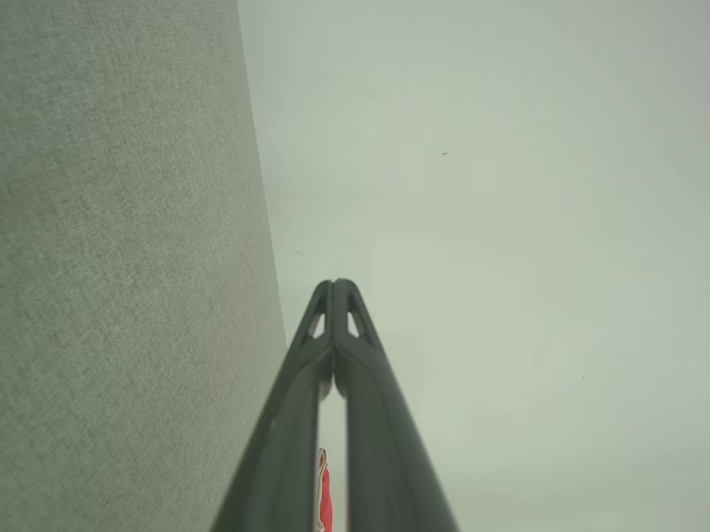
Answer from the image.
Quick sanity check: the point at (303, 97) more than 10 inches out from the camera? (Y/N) Y
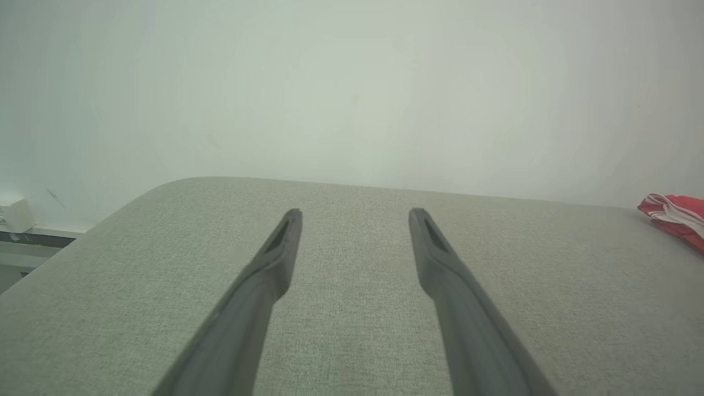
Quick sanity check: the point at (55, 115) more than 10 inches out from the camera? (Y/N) Y
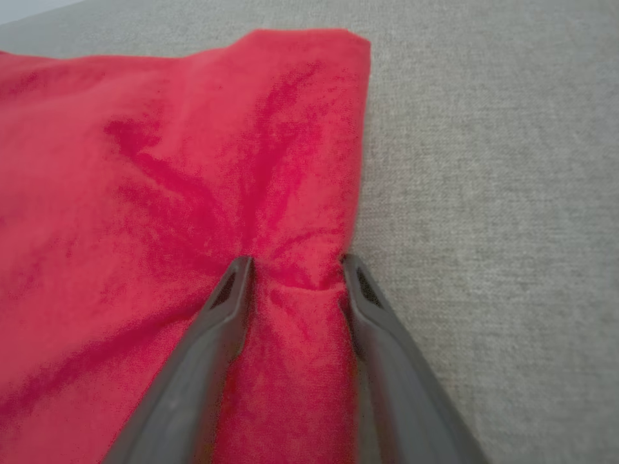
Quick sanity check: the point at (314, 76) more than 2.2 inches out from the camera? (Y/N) Y
